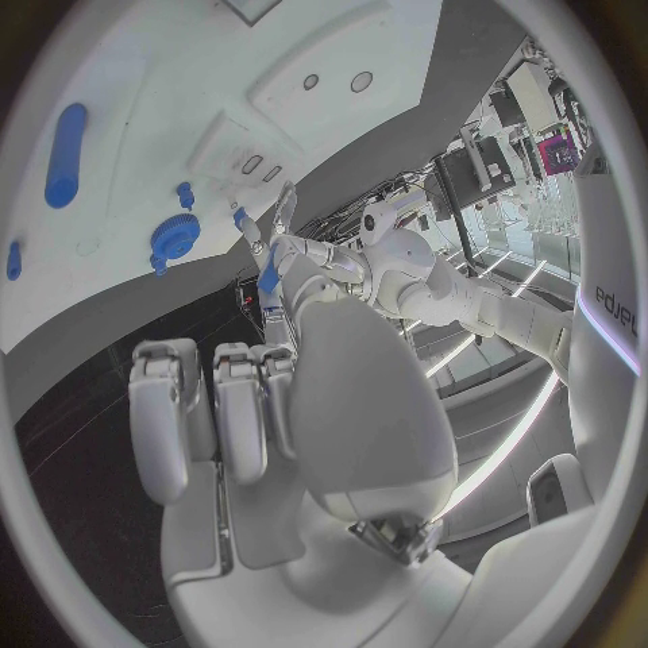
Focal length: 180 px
Q1. Need depth of the spot at pixel [232, 243] from the camera. Report lengths in centimeters.
A1. about 32 cm

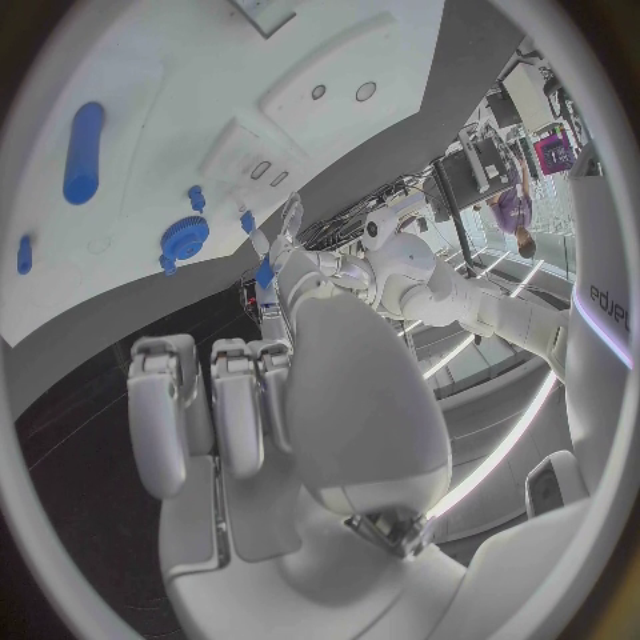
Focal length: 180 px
Q2. Need depth of the spot at pixel [214, 186] from the camera. Report lengths in centimeters.
A2. about 15 cm

